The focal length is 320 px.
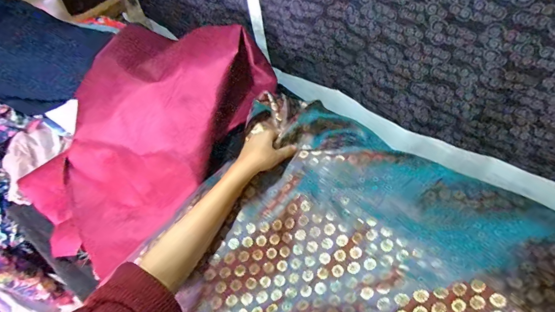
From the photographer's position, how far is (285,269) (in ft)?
1.564

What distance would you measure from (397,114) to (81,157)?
608mm

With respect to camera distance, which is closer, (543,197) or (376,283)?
(376,283)

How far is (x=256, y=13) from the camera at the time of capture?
787mm

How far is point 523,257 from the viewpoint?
0.421m

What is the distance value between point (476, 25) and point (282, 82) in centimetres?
43.3

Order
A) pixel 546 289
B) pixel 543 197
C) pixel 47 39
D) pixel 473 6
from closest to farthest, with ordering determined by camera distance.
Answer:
pixel 546 289
pixel 473 6
pixel 543 197
pixel 47 39

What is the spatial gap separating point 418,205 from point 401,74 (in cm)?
27.0

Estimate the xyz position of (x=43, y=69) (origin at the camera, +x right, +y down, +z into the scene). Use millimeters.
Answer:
(-625, -231, 848)

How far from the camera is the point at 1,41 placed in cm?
72.5

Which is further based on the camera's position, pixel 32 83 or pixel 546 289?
pixel 32 83

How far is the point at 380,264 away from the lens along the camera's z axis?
1.482ft

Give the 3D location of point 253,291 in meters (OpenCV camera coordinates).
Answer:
(-0.035, 0.198, 0.462)

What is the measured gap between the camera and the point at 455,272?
415mm

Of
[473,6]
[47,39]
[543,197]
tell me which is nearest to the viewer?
[473,6]

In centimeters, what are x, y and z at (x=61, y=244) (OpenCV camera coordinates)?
(-36.4, 15.0, 53.5)

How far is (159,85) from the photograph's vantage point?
0.549 m

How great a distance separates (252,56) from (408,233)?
1.669 feet

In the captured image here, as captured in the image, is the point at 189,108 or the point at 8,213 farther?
the point at 8,213

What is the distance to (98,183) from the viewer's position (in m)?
0.519

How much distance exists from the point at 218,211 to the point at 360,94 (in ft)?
1.451

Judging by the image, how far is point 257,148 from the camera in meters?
0.501

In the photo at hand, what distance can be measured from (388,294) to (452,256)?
10.3cm
